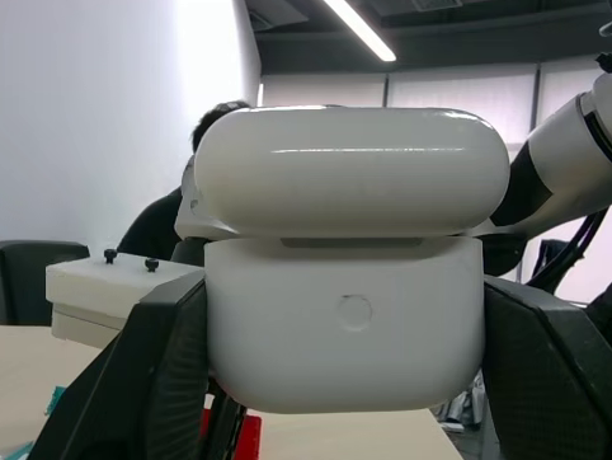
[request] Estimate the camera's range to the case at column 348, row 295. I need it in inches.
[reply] 3.3
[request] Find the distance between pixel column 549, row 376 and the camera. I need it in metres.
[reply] 0.067
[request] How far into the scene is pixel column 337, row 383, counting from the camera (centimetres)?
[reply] 8.3
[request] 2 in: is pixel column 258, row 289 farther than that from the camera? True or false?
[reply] True
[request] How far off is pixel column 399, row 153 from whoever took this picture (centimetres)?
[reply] 7.6
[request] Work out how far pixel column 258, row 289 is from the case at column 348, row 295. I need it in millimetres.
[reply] 15
